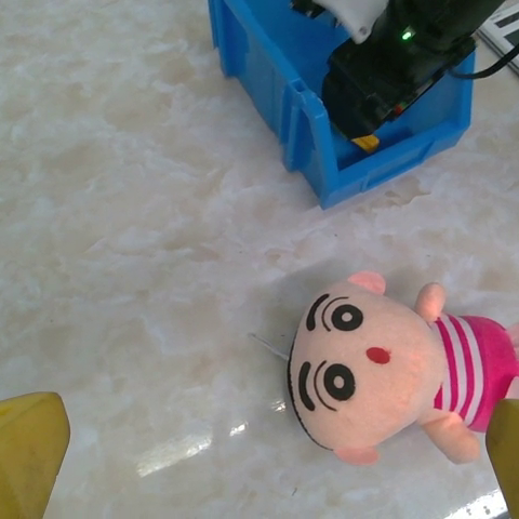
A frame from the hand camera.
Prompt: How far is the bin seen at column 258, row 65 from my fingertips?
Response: 35.3 cm.

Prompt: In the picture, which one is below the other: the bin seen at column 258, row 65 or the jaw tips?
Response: The jaw tips.

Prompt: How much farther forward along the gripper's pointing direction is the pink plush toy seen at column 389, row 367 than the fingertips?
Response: 14.4 cm.

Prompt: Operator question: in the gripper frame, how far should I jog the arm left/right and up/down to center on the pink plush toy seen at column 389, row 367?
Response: Right by 7.2 cm, down by 10.5 cm.

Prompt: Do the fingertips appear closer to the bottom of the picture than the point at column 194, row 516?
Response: No.

